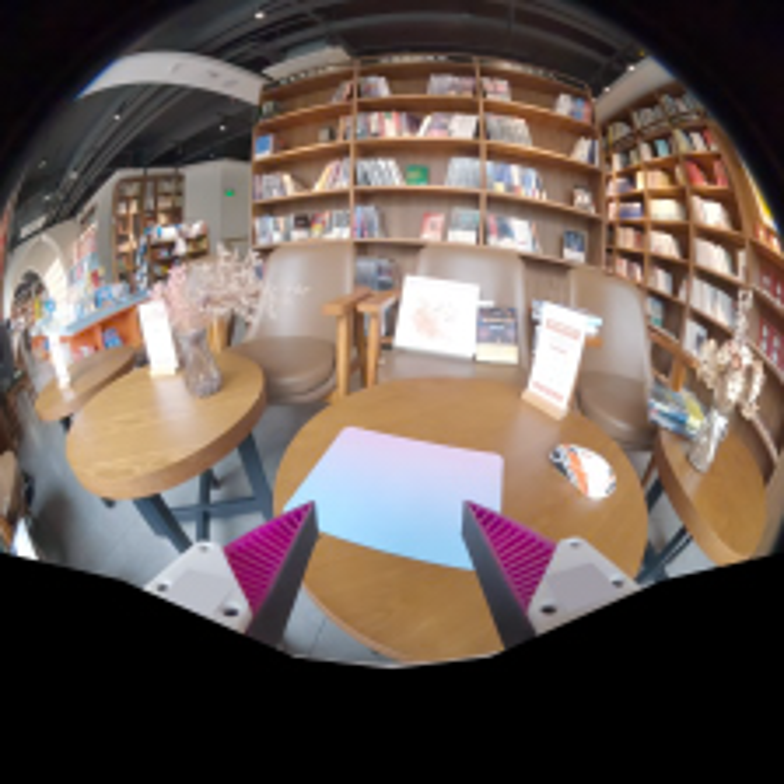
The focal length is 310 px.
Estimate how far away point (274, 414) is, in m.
1.43
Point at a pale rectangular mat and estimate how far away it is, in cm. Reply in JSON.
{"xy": [393, 488], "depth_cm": 39.5}
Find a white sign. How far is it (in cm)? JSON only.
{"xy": [561, 355], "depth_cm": 52.7}
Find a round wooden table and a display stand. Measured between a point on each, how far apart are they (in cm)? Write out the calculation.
Round wooden table: at (491, 421), depth ≈ 54.3 cm
Display stand: at (442, 320), depth ≈ 109.1 cm
Offset in the image plane ≈ 31.5 cm
Depth offset = 109.1 − 54.3 = 54.8 cm
Total distance = √(offset in the image plane² + depth offset²) = √(31.5² + 54.8²) = 63.2 cm
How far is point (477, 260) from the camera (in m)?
1.09
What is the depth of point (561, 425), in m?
0.53
